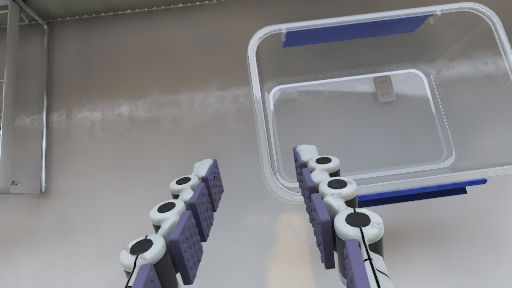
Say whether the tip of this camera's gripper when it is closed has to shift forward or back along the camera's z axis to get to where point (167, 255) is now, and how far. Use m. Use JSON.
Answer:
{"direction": "back", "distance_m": 0.051}

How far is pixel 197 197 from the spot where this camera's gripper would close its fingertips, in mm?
36

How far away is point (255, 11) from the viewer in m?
0.39

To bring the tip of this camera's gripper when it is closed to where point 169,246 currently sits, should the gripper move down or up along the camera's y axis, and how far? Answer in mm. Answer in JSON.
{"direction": "down", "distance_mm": 17}

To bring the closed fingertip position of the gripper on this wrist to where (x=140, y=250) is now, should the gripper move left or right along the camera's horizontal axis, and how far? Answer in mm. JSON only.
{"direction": "left", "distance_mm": 39}

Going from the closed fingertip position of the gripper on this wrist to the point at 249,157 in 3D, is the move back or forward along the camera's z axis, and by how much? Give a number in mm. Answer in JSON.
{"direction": "forward", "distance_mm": 195}

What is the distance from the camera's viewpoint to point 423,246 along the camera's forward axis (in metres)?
0.32

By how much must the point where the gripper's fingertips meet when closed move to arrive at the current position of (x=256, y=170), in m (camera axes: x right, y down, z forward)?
(0.000, 0.011, 0.192)

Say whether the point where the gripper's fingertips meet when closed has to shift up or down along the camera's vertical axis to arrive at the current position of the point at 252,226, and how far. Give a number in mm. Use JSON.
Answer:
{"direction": "down", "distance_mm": 75}

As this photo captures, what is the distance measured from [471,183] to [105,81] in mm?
432

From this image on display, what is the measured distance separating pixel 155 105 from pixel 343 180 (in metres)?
0.30

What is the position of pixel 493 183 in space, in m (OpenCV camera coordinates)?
(0.287, 0.048, 0.334)

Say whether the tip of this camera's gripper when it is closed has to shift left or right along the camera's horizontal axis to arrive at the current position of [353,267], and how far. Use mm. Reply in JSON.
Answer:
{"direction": "right", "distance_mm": 25}

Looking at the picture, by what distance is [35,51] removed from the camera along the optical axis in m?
0.38

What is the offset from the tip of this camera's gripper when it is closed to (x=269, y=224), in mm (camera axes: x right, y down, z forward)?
(16, 73, 177)

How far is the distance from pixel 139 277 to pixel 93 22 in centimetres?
41.9

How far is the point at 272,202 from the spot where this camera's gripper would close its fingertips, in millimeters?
190

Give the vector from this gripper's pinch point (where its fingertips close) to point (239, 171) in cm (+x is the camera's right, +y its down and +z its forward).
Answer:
(-2.1, 1.2, 19.1)

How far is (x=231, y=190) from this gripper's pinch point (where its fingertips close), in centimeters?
19.2

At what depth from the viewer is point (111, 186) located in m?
0.34
